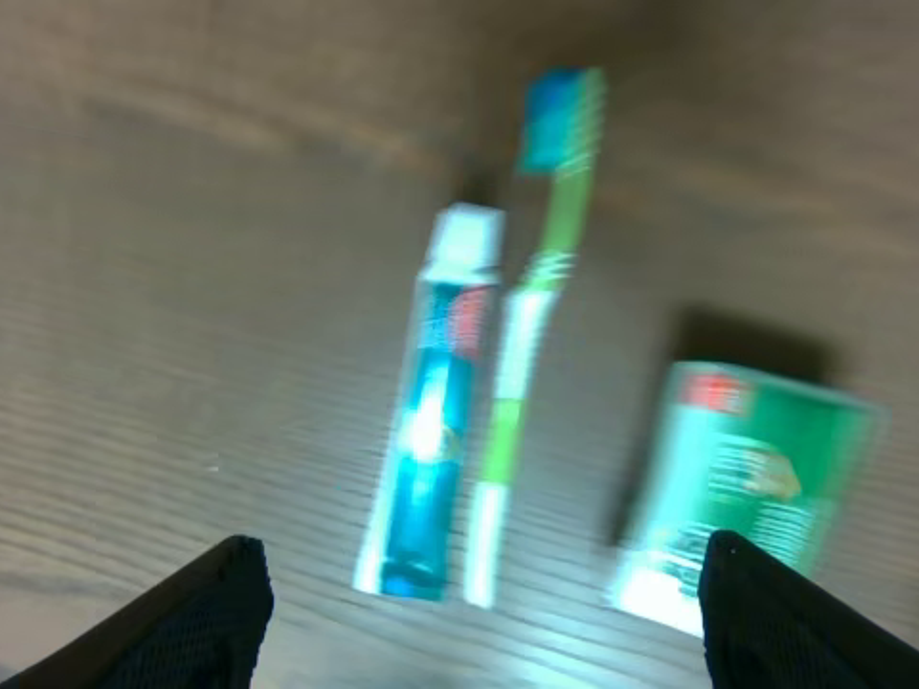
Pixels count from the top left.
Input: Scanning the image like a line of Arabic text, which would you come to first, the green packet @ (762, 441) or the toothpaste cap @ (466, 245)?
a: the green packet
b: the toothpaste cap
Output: a: the green packet
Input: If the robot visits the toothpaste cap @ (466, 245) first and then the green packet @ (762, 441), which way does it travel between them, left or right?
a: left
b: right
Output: b: right
